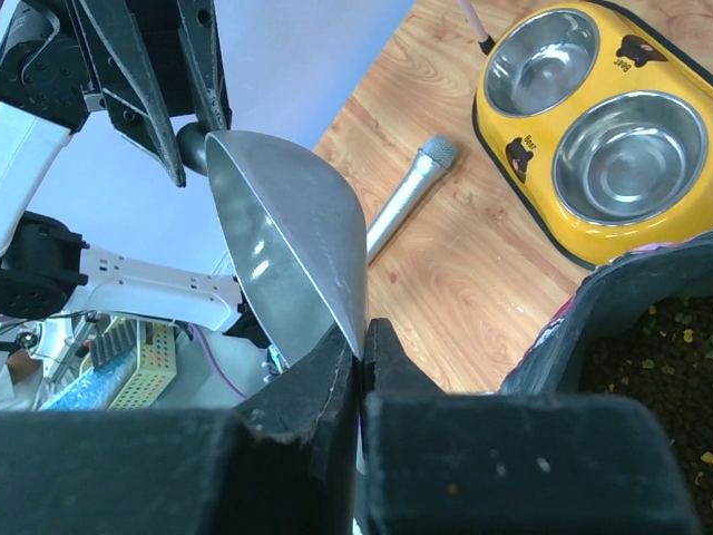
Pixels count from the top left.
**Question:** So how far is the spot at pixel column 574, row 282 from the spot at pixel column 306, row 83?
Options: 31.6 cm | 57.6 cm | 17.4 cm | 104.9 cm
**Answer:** 57.6 cm

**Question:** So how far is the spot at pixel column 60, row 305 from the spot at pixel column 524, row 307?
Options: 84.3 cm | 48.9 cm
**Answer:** 48.9 cm

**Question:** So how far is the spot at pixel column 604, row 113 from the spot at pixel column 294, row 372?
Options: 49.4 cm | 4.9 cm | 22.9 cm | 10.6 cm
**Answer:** 49.4 cm

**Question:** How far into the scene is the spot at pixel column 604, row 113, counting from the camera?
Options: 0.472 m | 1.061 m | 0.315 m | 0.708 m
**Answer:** 0.472 m

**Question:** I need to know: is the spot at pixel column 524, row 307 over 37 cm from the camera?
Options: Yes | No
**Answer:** Yes

